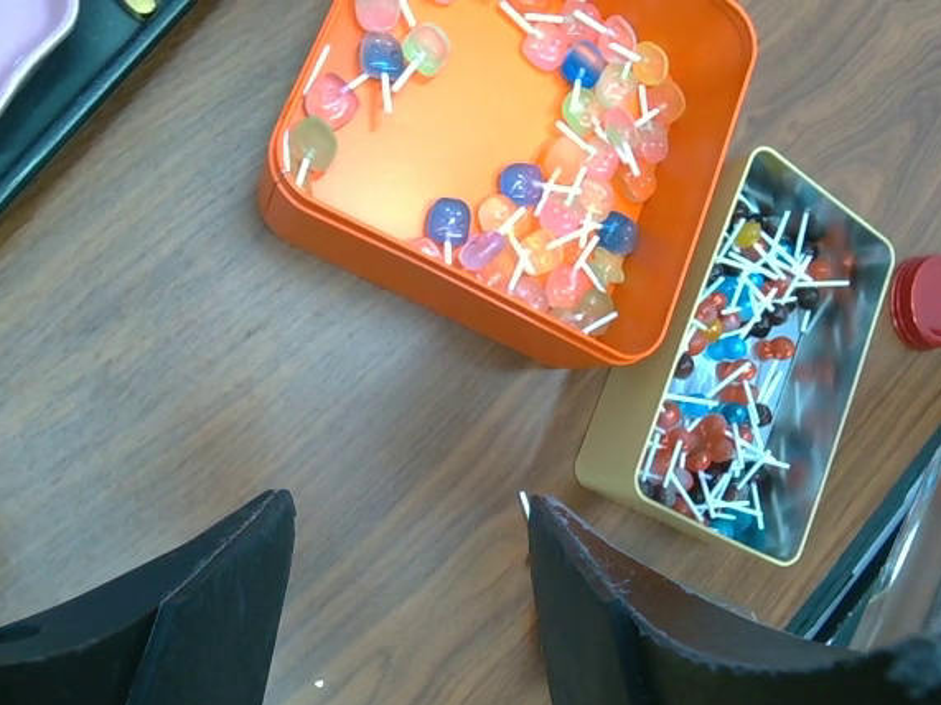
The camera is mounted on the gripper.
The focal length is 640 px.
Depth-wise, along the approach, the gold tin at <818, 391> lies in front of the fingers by 17.8 centimeters.
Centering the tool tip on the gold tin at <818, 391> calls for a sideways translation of 23.4 centimeters right.
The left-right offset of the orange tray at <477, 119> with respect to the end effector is 2.5 centimeters right.
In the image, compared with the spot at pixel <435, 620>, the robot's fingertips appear higher.
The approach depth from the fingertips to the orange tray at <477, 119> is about 23.1 centimeters.
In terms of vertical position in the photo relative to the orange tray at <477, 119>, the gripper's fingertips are further down.
